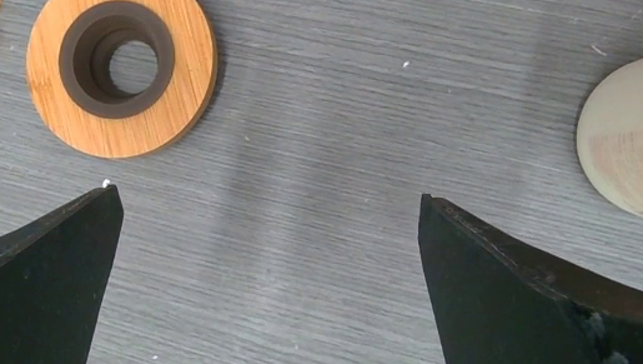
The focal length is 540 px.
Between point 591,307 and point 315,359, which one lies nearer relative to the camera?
point 591,307

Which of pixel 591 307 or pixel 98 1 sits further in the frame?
pixel 98 1

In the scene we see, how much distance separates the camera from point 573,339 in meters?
0.078

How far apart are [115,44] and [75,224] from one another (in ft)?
0.636

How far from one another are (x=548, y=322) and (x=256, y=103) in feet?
0.726

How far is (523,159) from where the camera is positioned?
28.2 cm

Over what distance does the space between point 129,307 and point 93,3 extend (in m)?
0.162

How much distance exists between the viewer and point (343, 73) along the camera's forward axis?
11.17 inches

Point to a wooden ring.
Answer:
(195, 61)

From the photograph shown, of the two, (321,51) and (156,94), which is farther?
(321,51)

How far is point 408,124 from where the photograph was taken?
283 mm

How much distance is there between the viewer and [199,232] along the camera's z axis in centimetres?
28.8

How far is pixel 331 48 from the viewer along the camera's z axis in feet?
0.930

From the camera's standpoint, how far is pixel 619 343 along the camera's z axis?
0.068m

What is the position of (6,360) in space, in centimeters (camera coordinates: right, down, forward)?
(-5.3, 3.0, 8.8)

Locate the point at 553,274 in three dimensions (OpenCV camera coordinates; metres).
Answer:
(0.039, 0.015, 0.095)

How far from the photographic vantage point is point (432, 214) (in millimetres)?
141

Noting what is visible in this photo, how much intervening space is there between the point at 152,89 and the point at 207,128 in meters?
0.038
